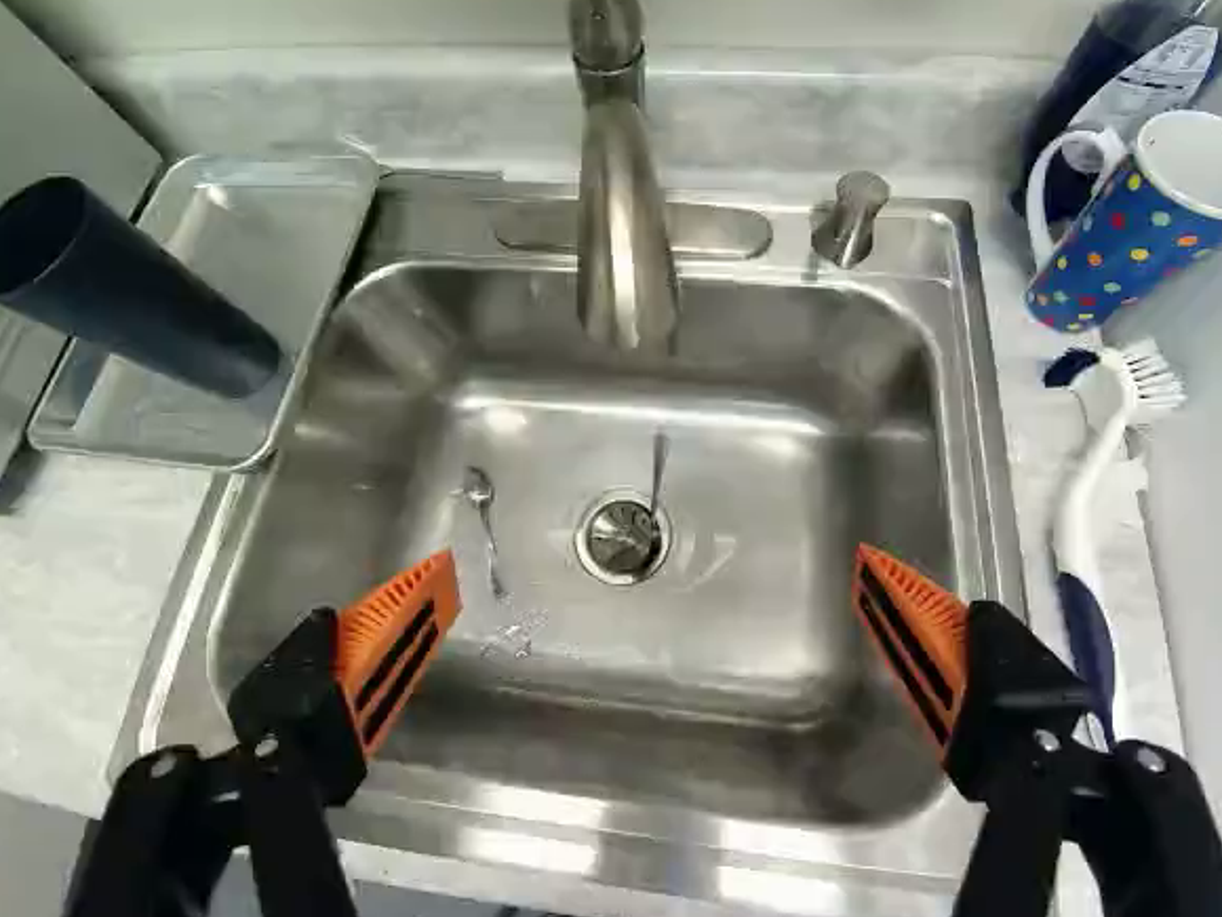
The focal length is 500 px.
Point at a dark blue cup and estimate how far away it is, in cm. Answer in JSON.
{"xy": [114, 281], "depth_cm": 31.0}
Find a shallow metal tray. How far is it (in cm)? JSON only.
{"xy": [224, 424], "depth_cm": 42.8}
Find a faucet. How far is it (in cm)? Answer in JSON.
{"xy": [622, 237], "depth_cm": 22.5}
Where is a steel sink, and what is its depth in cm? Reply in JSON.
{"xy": [572, 709], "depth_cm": 48.1}
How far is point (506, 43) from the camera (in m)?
0.427
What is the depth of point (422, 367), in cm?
58.3
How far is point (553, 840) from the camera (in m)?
0.311
